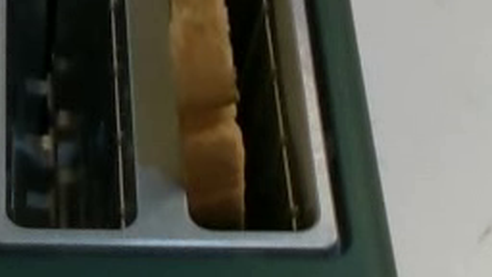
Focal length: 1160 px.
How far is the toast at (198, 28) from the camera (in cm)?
28.5
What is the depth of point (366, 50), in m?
0.544
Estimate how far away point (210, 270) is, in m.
0.297
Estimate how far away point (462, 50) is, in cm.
54.9
